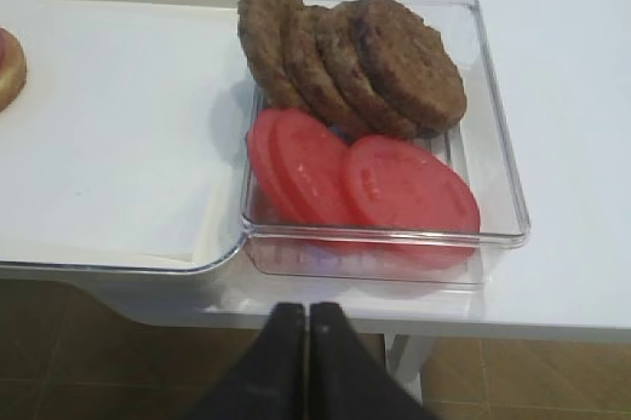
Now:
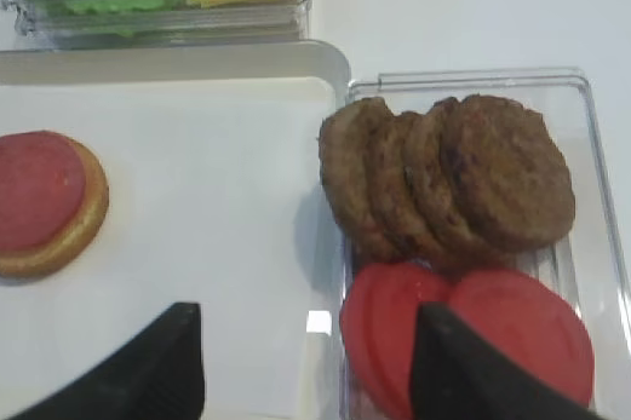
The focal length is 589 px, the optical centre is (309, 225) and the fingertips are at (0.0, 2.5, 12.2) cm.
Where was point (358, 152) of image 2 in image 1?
[275, 20]
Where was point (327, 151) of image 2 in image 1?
[245, 7]
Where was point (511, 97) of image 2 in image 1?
[413, 10]
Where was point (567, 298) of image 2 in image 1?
[457, 172]
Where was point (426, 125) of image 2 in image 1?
[337, 9]
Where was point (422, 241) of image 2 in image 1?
[328, 93]
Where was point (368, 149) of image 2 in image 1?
[284, 20]
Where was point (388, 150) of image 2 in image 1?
[302, 17]
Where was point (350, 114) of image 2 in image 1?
out of view
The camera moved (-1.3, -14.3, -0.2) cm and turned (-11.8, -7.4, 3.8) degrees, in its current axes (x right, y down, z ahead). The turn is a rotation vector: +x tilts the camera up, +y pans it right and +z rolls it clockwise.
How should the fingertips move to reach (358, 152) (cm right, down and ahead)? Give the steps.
In image 1: (275, 20)
Lens distortion: small
Corrected for the turn = (275, 20) rotated by (11.8, 7.4, -3.8) degrees = (333, -128)
Disparity in y = -128 - 152 = -280 px
Pixels from centre = -128 - 225 = -353 px
Depth = (focal length * move down - pixels from centre * move ahead) / disparity = (589 * (-14.3) - (-353) * (-0.2)) / (-280) = (-8422.7 - 70.6) / (-280) = -8493.3 / (-280) = 30.3 cm
Right of the camera = (x - centre x) * depth / focal length = (358 - 309) * 30.3 / 589 = 2.5 cm
Down from the camera = (y - centre y) * depth / focal length = (152 - 225) * 30.3 / 589 = -3.8 cm
From the fingertips = (right, down, depth) - fingertips = (2.5, -3.8, 30.3) - (0.0, 2.5, 12.2) = (2.5, -6.3, 18.1) cm
Between the fingers? no
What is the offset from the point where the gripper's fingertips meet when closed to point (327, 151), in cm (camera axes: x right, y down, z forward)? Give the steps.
In image 1: (245, 7)
Lens distortion: small
Corrected for the turn = (245, 7) rotated by (11.8, 7.4, -3.8) degrees = (299, -139)
Disparity in y = -139 - 151 = -290 px
Pixels from centre = -139 - 225 = -364 px
Depth = (focal length * move down - pixels from centre * move ahead) / disparity = (589 * (-14.3) - (-364) * (-0.2)) / (-290) = (-8422.7 - 72.8) / (-290) = -8495.5 / (-290) = 29.3 cm
Right of the camera = (x - centre x) * depth / focal length = (327 - 309) * 29.3 / 589 = 0.9 cm
Down from the camera = (y - centre y) * depth / focal length = (151 - 225) * 29.3 / 589 = -3.7 cm
From the fingertips = (right, down, depth) - fingertips = (0.9, -3.7, 29.3) - (0.0, 2.5, 12.2) = (0.9, -6.2, 17.1) cm
Between the fingers? no
